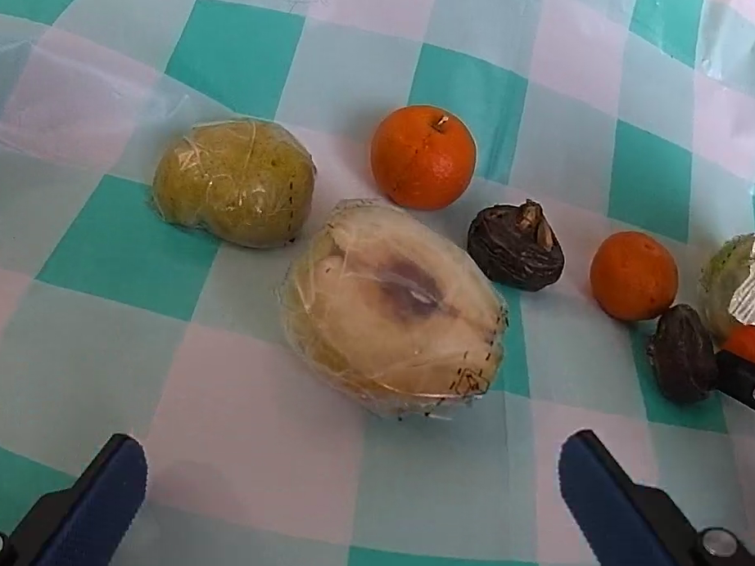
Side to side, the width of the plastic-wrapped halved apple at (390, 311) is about 6 centimeters.
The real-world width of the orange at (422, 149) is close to 4 centimeters.
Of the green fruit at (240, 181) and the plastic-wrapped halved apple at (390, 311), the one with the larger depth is the green fruit.
